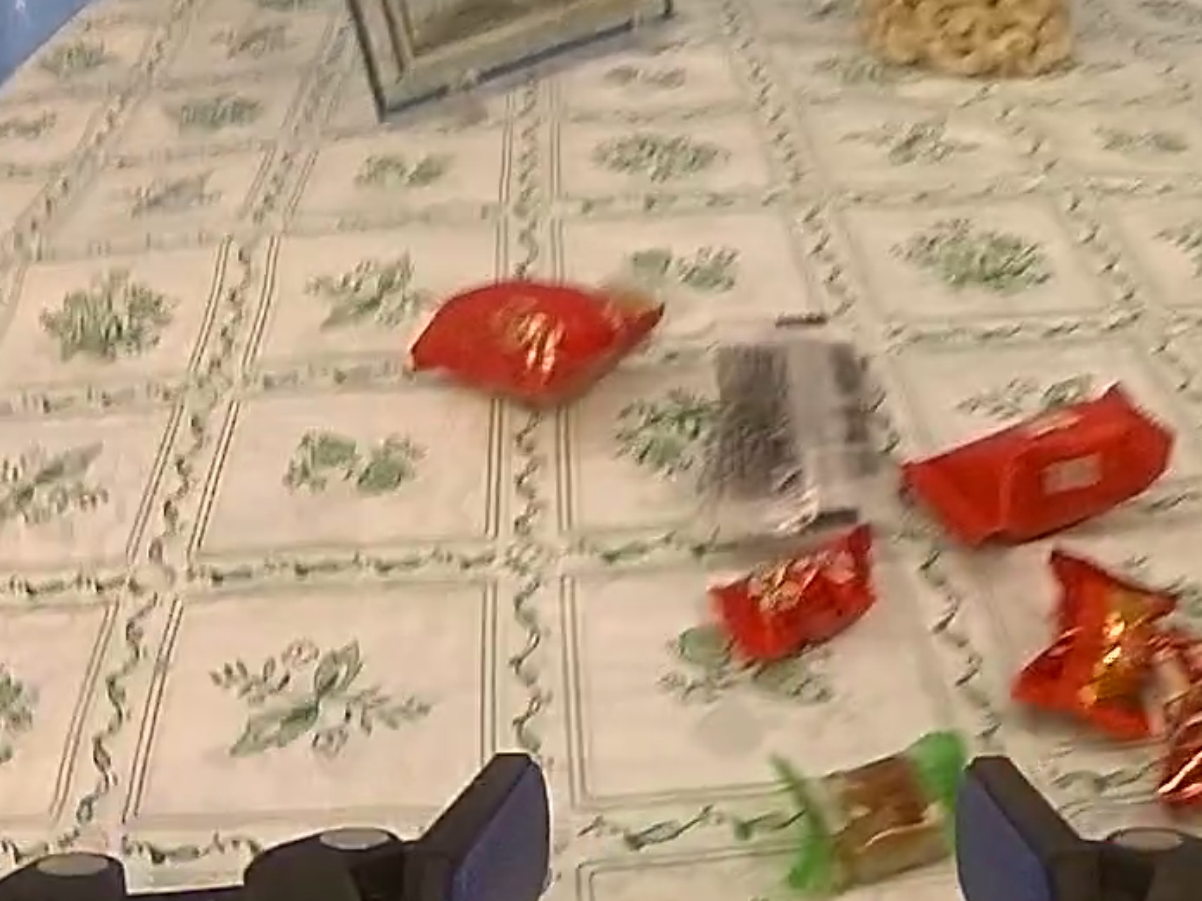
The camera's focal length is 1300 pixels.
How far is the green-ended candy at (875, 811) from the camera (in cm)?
26.7
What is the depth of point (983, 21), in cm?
54.7
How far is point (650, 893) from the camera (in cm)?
24.5
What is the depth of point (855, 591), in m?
0.29
